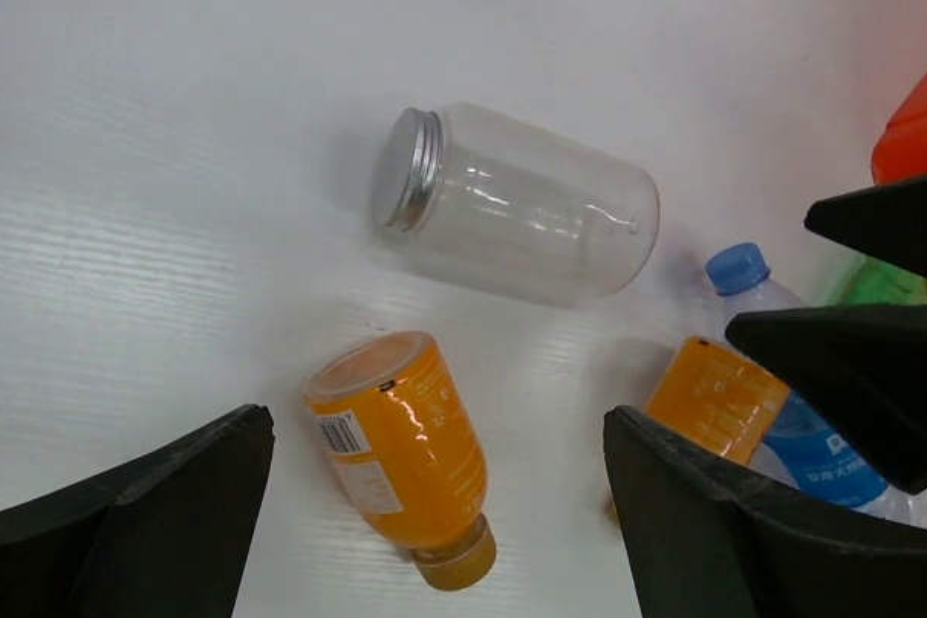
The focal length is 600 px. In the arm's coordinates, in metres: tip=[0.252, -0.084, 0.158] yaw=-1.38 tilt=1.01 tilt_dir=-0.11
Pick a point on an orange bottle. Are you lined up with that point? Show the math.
Orange bottle: at (398, 433)
Spot straight below the gripper: (348, 405)
Offset right in the picture: about 0.019 m
Offset up in the picture: about -0.011 m
Picture right, in the arm's axes = (cos(yaw), sin(yaw)) = (cos(-1.38), sin(-1.38)) = (0.190, -0.982)
Picture up, in the arm's axes = (-sin(yaw), cos(yaw)) = (0.982, 0.190)
Move = offset right * picture right + offset up * picture up = 0.019 * (0.190, -0.982) + (-0.011) * (0.982, 0.190) = (-0.007, -0.021) m
Goal = tip + move = (0.252, -0.084) + (-0.007, -0.021) = (0.245, -0.105) m
Distance to move = sqrt((-0.007)^2 + (-0.021)^2) = 0.022 m
Lined up (within 0.02 m)? 0.022 >= 0.02, so no
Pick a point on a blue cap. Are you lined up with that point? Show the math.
Blue cap: at (738, 266)
Spot straight below the gripper: (348, 405)
Offset right in the picture: about 0.232 m
Offset up in the picture: about 0.075 m
Picture right, in the arm's axes = (cos(yaw), sin(yaw)) = (cos(-1.38), sin(-1.38)) = (0.190, -0.982)
Picture up, in the arm's axes = (-sin(yaw), cos(yaw)) = (0.982, 0.190)
Move = offset right * picture right + offset up * picture up = 0.232 * (0.190, -0.982) + 0.075 * (0.982, 0.190) = (0.118, -0.214) m
Goal = tip + move = (0.252, -0.084) + (0.118, -0.214) = (0.370, -0.298) m
Distance to move = sqrt(0.118^2 + (-0.214)^2) = 0.244 m
Lined up (within 0.02 m)? 0.244 >= 0.02, so no
